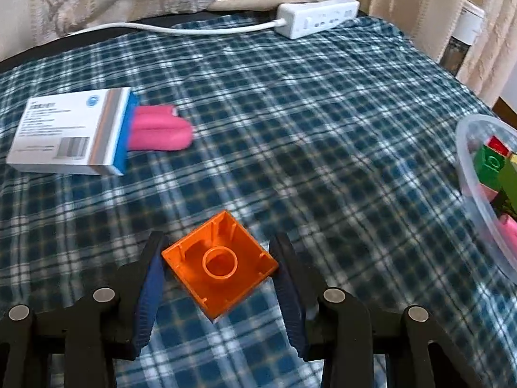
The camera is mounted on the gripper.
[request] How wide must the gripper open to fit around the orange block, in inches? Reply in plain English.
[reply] Looks like 1.2 inches.
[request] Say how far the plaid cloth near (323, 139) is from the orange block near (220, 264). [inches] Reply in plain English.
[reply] Close to 6.8 inches.
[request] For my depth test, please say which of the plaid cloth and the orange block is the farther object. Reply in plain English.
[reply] The more distant is the plaid cloth.
